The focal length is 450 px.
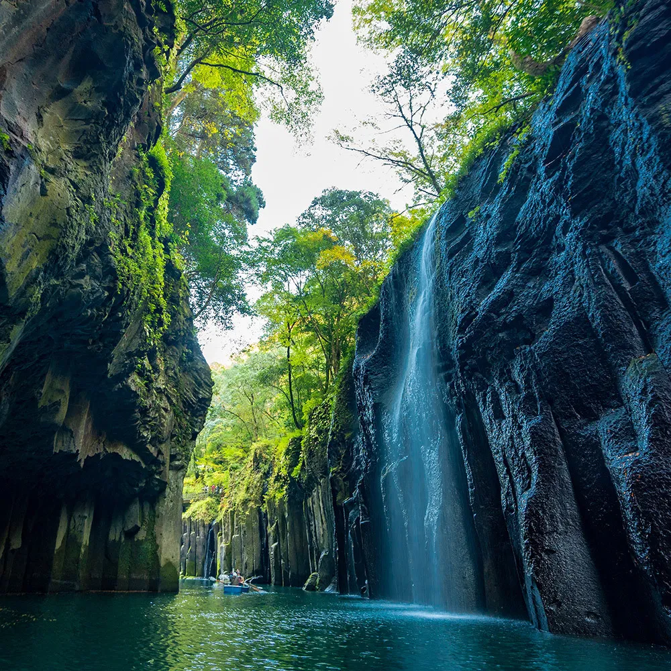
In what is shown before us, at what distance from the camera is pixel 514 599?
7.98m

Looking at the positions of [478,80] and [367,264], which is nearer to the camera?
[478,80]

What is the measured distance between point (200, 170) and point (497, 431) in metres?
16.4

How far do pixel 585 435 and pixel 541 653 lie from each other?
2.95 metres

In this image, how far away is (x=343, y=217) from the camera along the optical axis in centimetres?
2603

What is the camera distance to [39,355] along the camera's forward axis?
8.49 m

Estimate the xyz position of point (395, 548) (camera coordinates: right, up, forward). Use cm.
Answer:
(176, -623, 1312)

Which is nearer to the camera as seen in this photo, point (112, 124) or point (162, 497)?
point (112, 124)

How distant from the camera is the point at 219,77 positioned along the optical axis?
50.9ft

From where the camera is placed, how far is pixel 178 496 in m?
15.5

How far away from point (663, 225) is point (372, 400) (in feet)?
32.8

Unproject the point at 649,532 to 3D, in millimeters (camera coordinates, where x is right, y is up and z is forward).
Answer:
(3418, -2141, 4875)

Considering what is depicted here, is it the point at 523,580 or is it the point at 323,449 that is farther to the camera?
the point at 323,449

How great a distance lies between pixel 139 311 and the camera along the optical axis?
455 inches

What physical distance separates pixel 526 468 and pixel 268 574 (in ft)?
82.4

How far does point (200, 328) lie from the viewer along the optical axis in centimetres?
2172

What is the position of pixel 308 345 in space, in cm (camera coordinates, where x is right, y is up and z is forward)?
(-159, -61, 2616)

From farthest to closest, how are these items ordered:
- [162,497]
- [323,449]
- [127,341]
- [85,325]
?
[323,449] → [162,497] → [127,341] → [85,325]

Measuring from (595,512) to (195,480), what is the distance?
39049 mm

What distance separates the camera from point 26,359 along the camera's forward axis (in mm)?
8172

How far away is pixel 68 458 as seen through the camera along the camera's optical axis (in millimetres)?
11172

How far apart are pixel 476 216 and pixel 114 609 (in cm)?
1143

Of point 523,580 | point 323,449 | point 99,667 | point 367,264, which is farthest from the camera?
point 367,264
